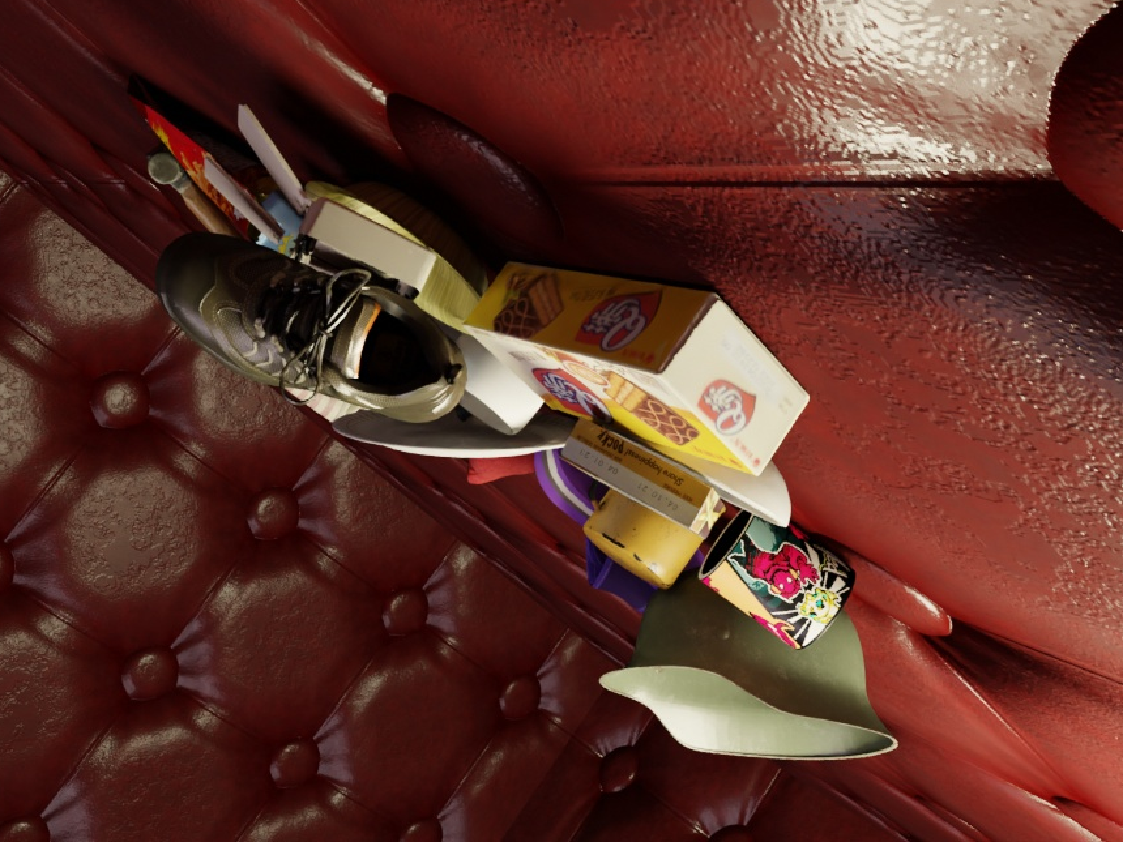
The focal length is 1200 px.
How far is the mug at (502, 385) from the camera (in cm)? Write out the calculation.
Edge pixels: (455, 332), (541, 408)
Physical size across the line of sight ≈ 10.2 cm
Size in the image = sqrt((541 - 455)^2 + (408 - 332)^2) = 115 px
Depth = focal length * physical size / size in the image = 1200 * 10.2 / 115 = 106.4 cm
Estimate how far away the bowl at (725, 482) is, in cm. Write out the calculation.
Edge pixels: (648, 445), (792, 511)
Physical size across the line of sight ≈ 11.5 cm
Size in the image = sqrt((792 - 648)^2 + (511 - 445)^2) = 158 px
Depth = focal length * physical size / size in the image = 1200 * 11.5 / 158 = 87.3 cm
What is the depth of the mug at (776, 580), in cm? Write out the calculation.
Edge pixels: (717, 531), (836, 617)
Physical size across the line of sight ≈ 12.3 cm
Size in the image = sqrt((836 - 717)^2 + (617 - 531)^2) = 147 px
Depth = focal length * physical size / size in the image = 1200 * 12.3 / 147 = 100.4 cm
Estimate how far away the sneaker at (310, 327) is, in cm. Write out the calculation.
Edge pixels: (155, 284), (465, 366)
Physical size across the line of sight ≈ 22.1 cm
Size in the image = sqrt((465 - 155)^2 + (366 - 284)^2) = 321 px
Depth = focal length * physical size / size in the image = 1200 * 22.1 / 321 = 82.6 cm
